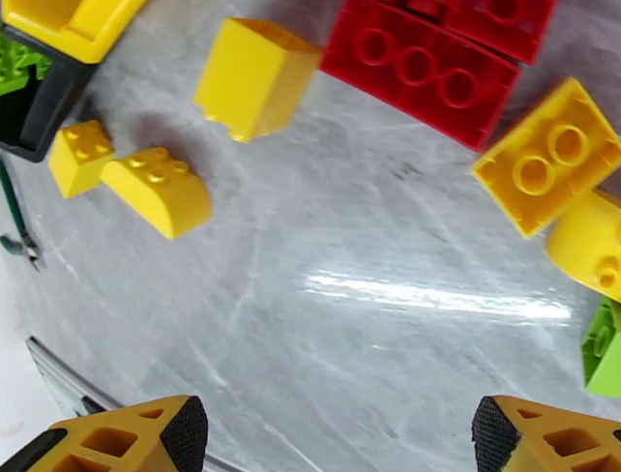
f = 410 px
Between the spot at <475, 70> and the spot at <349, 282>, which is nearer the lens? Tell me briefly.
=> It's the spot at <475, 70>.
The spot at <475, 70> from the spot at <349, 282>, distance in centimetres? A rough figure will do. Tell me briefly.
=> Roughly 11cm.
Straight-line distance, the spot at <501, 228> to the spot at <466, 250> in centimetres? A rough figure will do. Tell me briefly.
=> Straight line: 2cm.
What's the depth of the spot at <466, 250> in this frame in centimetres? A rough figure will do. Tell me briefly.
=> Roughly 16cm.
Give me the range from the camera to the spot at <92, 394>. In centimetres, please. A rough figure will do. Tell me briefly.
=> It's about 46cm away.
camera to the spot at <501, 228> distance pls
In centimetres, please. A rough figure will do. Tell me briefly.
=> That's 15cm.
